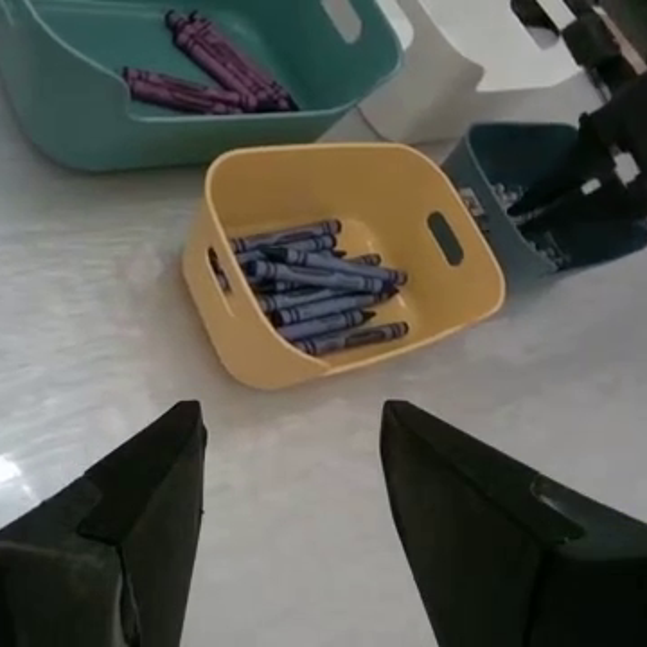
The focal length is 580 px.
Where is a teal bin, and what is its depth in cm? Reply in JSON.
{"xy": [110, 108], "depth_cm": 24.6}
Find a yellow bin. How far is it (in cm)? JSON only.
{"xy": [351, 261], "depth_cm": 33.9}
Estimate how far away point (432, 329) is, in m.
0.33
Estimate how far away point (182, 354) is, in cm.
27.8
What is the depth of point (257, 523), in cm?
25.8
